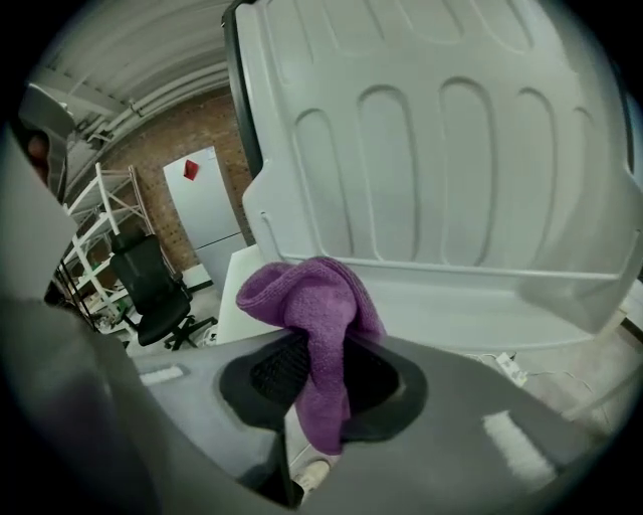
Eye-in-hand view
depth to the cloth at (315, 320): 9.1 centimetres
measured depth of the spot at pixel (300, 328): 9.1 centimetres
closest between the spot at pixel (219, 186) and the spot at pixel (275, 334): the spot at pixel (275, 334)
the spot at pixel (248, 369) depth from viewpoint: 5.2 centimetres
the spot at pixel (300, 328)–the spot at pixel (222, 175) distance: 143.9 centimetres
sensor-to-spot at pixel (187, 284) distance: 166.5 centimetres
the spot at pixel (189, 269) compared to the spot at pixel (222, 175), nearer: the spot at pixel (222, 175)
